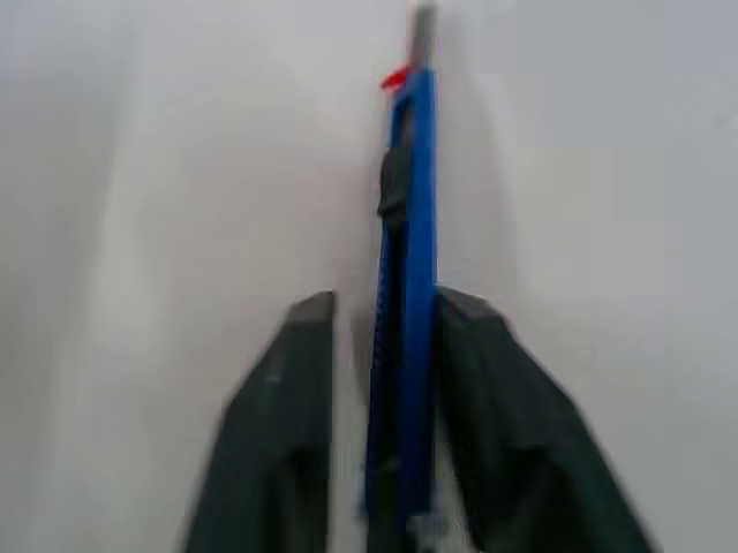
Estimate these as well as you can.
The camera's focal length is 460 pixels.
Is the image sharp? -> No, it is blurry and low in detail.
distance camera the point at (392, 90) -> The distance between the lens and the point at (392, 90) is 12.7 cm.
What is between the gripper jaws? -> A long blue cutter with a black slider is between the two dark jaws.
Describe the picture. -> A blurry close-up shows a blue cutter with a black slider and a small red part near its grey tip, lying between dark gripper jaws against a pale surface.
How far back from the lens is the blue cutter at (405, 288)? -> From where the picture was taken, the blue cutter at (405, 288) is about 8.9 cm away.
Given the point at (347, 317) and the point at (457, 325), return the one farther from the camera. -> Of the two, the point at (347, 317) and the point at (457, 325), the farther is the point at (347, 317).
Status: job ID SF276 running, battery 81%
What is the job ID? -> SF276
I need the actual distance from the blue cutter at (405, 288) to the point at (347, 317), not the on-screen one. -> Taking depth into account, the blue cutter at (405, 288) and the point at (347, 317) are 2.6 cm apart.
